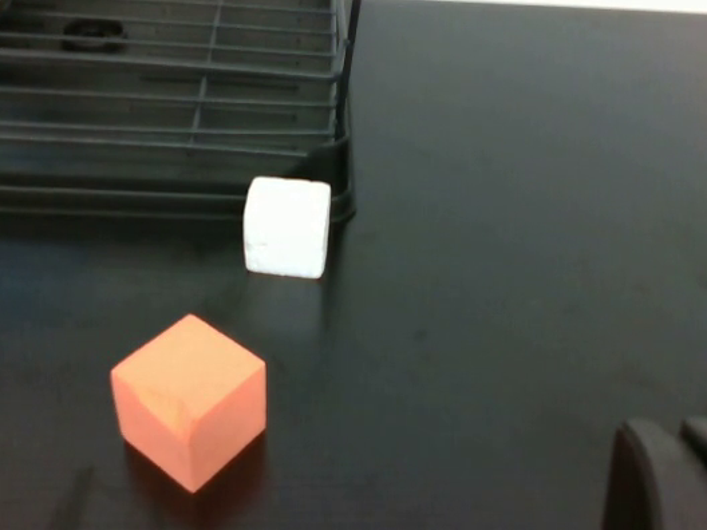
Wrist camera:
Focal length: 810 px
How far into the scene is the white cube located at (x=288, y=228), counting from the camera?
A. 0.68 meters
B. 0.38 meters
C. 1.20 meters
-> B.
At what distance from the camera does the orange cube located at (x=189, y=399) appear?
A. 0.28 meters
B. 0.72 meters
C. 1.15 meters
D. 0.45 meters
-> A.
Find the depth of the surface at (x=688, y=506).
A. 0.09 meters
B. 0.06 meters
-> A.
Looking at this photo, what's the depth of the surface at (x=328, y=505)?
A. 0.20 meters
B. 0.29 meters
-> B.
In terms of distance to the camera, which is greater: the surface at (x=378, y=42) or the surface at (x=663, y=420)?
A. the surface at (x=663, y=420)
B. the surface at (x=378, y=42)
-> B.
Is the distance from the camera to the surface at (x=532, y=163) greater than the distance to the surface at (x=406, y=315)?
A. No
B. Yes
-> B.
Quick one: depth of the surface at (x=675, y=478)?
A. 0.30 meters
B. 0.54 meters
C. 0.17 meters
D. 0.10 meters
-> D.
